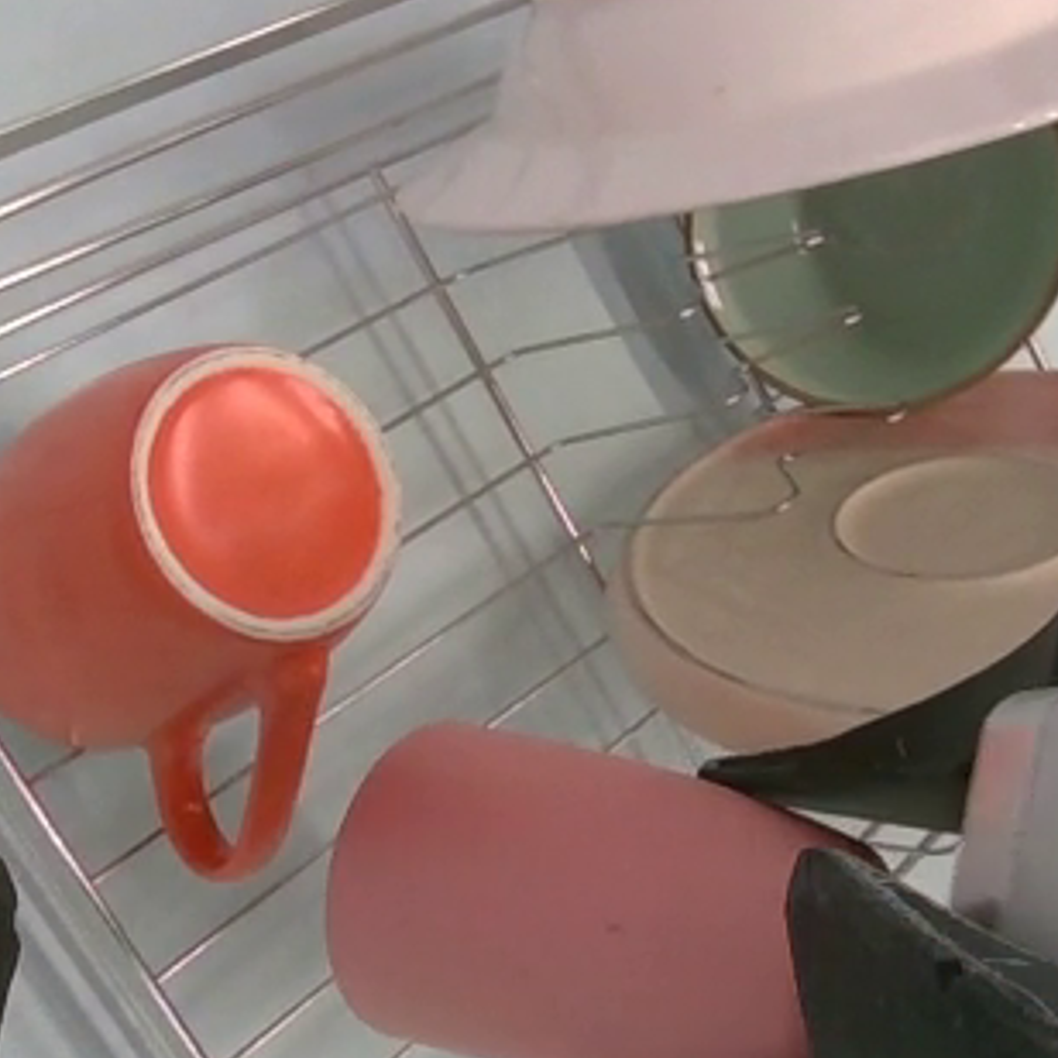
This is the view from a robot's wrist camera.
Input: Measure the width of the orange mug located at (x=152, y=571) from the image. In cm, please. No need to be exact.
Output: 8 centimetres
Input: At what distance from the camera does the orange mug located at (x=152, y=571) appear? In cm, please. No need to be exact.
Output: 25 centimetres
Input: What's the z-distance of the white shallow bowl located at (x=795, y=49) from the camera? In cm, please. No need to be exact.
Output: 29 centimetres
